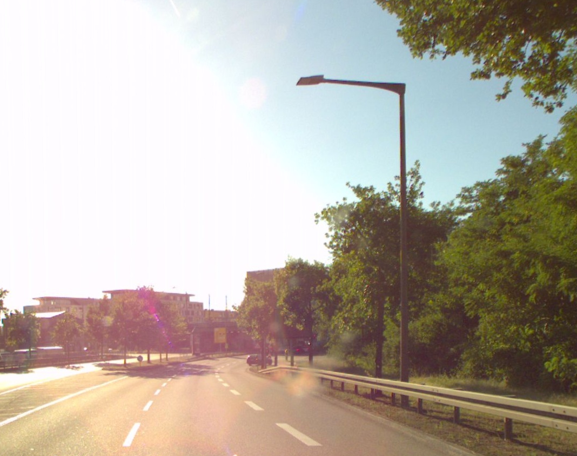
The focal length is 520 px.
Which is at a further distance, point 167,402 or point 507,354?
point 507,354

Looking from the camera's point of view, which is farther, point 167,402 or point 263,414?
point 167,402

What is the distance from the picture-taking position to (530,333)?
20752 mm

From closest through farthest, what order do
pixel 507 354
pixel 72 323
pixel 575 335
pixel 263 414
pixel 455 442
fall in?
1. pixel 455 442
2. pixel 263 414
3. pixel 575 335
4. pixel 507 354
5. pixel 72 323

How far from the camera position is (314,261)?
3006 cm

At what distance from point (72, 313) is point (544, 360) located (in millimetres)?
55486

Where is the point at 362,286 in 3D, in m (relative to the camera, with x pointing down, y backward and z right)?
(1.75, -16.26, 2.05)

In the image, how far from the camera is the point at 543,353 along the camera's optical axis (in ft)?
63.0

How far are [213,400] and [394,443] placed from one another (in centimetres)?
946

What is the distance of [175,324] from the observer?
238 ft

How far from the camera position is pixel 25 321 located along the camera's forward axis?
48346mm

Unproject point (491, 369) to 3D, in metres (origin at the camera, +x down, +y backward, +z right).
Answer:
(5.60, -22.15, 7.79)

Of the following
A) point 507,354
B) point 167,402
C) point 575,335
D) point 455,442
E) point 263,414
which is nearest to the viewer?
point 455,442

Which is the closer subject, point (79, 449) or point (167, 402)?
point (79, 449)

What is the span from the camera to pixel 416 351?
28.8 metres

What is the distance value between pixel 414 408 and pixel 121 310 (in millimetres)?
40583

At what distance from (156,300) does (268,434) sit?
5830 cm

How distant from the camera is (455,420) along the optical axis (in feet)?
35.4

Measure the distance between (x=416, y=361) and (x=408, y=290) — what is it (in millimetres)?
12460

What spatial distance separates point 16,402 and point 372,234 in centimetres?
1255

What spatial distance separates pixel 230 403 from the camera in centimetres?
1615

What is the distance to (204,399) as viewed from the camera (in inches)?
696

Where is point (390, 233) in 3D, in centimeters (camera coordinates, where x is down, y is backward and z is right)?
(26, -1637, 275)
